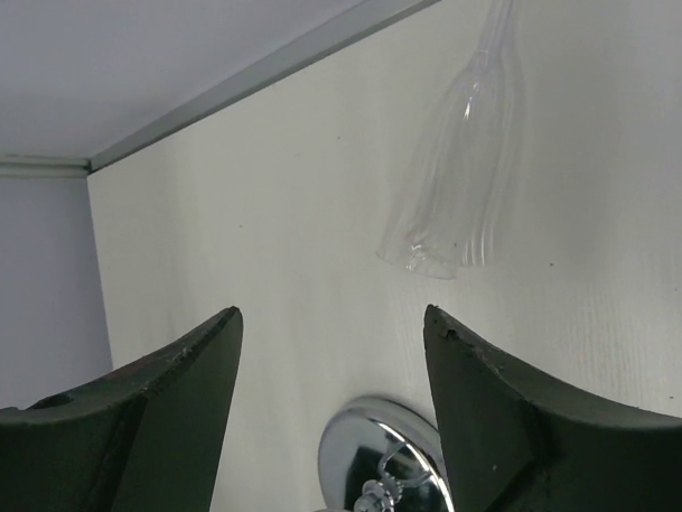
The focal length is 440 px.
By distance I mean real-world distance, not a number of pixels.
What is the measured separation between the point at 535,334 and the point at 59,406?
0.262m

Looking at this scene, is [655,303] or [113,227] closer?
[655,303]

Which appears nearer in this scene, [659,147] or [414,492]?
[659,147]

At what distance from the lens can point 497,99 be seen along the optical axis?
0.271 metres

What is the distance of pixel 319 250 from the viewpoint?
38.9 cm

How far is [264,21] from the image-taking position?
35.8 centimetres

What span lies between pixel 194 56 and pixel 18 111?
0.258 metres

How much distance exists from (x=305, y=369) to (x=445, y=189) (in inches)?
8.64

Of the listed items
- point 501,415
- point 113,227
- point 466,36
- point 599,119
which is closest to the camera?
point 501,415

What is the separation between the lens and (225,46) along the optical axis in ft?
1.297

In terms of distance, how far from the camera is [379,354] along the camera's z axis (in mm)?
356

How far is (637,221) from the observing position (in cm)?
22.9

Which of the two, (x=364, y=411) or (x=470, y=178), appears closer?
(x=470, y=178)

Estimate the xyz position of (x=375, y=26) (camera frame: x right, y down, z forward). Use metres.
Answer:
(0.026, -0.174, 0.330)

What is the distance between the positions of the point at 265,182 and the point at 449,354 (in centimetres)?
34.1

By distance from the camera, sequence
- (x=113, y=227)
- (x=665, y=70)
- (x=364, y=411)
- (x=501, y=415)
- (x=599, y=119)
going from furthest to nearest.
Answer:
(x=113, y=227) → (x=364, y=411) → (x=599, y=119) → (x=665, y=70) → (x=501, y=415)

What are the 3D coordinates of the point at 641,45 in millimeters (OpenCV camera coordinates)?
(153, -107, 220)

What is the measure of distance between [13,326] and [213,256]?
440 mm

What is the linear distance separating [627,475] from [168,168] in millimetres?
573

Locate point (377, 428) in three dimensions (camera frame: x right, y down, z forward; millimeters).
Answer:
(29, 135, 341)

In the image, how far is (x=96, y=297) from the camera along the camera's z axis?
78.7 centimetres

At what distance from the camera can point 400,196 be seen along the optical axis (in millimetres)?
327

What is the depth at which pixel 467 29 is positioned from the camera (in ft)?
0.916
